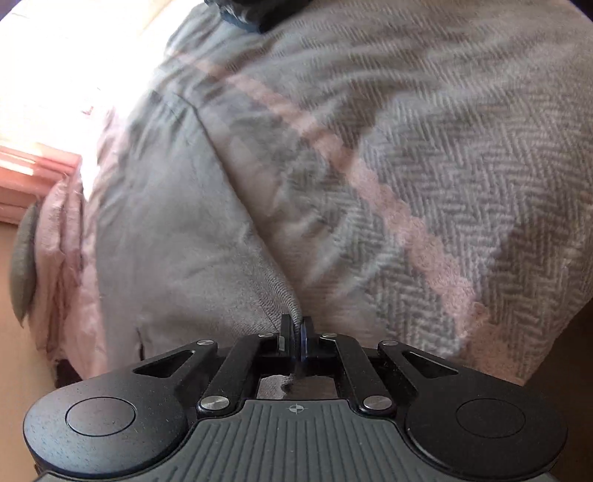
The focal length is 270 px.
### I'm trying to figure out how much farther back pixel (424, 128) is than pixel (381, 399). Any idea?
14.4 centimeters.

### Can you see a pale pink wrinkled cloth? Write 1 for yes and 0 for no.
1

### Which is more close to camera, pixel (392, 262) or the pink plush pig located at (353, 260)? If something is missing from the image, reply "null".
null

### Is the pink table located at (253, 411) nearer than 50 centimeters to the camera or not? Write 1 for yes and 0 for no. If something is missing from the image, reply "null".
null

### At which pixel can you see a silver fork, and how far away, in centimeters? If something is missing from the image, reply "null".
null

